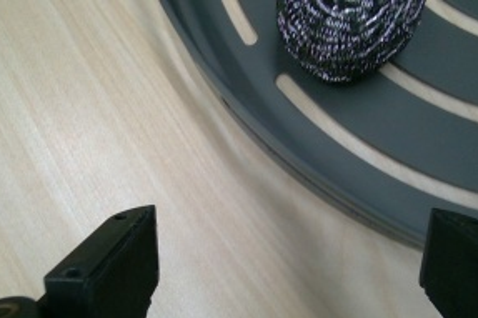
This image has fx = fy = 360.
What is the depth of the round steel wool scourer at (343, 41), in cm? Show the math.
Physical size ≈ 5.3 cm
Edges: (283, 41), (408, 41)
Size in pixels = 408 - 283 = 125 px
Distance from the camera = focal length * physical size / size in pixels = 360 * 5.3 / 125 = 15.3 cm
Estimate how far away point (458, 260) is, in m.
0.082
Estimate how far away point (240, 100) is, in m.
0.175
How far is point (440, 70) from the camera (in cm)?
17.4
